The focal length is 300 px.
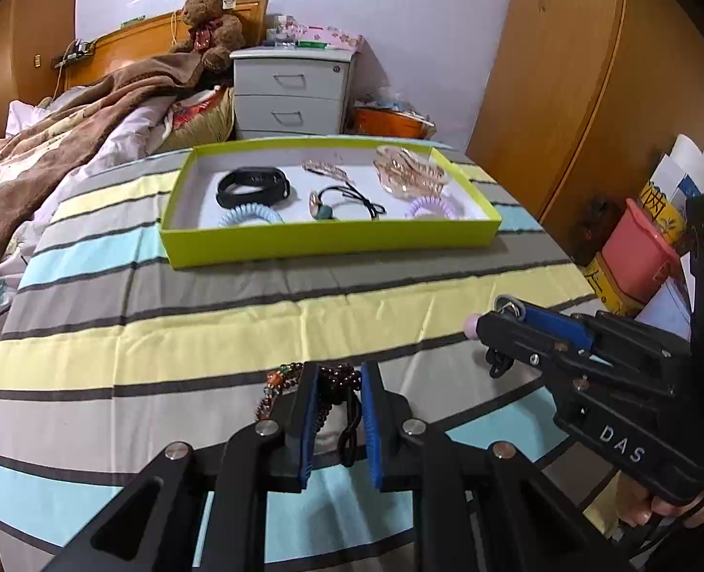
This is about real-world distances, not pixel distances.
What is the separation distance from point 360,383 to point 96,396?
155mm

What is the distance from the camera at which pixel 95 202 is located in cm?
23.0

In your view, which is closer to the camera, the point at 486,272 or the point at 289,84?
the point at 486,272

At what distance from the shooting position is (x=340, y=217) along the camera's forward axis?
0.820ft

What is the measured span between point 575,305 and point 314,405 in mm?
275

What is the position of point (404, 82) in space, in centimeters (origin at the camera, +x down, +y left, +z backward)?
(-95.3, -25.9, -114.6)

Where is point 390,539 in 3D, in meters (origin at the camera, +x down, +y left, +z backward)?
(0.121, -0.020, -0.103)

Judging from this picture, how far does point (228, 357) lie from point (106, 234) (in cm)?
18.3

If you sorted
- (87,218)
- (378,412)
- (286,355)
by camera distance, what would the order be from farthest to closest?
1. (87,218)
2. (286,355)
3. (378,412)

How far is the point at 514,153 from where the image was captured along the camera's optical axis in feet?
2.755

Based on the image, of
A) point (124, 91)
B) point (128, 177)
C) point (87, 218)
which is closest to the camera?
point (87, 218)

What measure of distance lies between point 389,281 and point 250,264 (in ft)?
0.332

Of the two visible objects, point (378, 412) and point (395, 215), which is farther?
point (395, 215)

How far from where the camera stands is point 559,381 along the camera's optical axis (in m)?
0.091

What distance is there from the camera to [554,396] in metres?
0.091

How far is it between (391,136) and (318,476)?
1261mm

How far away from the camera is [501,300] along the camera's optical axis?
0.152 m

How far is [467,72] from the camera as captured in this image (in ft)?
3.490

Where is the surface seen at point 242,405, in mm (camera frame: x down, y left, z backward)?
(63, 57, -139)

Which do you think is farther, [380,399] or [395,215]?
[395,215]

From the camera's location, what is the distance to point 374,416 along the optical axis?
84mm

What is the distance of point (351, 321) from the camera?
7.31 inches

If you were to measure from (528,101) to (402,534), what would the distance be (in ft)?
3.631
